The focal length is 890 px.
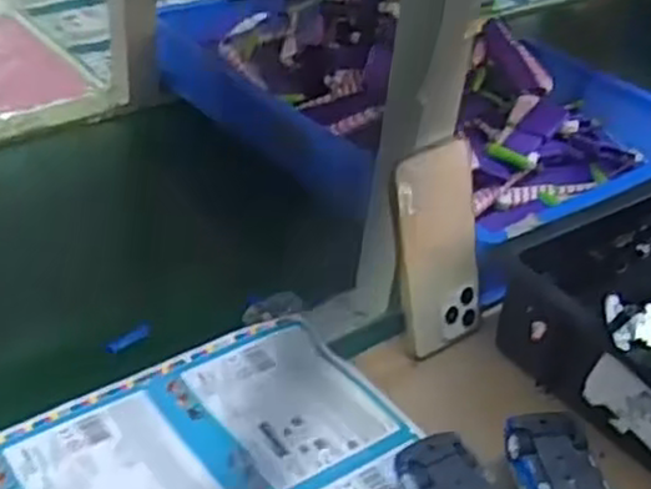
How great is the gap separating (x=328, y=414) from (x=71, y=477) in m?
0.191

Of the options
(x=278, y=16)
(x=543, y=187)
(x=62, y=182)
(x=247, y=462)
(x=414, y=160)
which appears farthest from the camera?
(x=278, y=16)

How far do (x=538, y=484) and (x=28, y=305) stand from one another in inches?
25.00

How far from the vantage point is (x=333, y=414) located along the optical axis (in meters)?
0.659

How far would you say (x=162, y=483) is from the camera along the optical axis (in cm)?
58.5

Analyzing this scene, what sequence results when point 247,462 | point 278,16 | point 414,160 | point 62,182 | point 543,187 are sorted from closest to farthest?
point 247,462
point 414,160
point 543,187
point 62,182
point 278,16

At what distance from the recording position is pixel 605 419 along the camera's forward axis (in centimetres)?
65.3

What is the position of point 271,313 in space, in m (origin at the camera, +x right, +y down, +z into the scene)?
(-0.046, 0.058, 0.745)

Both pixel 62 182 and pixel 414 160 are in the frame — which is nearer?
pixel 414 160

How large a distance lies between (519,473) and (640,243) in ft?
0.790

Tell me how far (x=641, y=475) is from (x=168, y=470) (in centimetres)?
33.7

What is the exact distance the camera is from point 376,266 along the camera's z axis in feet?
2.512

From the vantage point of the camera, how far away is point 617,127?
3.222 feet

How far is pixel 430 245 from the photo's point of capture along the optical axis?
69.3 cm

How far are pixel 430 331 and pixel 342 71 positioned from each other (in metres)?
0.349

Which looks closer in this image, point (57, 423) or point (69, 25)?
point (57, 423)

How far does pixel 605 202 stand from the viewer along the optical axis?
77.6 centimetres

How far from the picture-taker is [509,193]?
873 mm

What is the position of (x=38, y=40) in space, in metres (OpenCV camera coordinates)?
(-0.367, -0.260, 1.130)

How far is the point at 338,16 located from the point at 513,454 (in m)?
0.636

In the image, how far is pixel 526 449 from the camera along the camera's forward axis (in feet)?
1.938

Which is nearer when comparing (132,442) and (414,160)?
(132,442)

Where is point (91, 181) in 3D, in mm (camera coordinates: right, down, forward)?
(-267, -72, 1007)
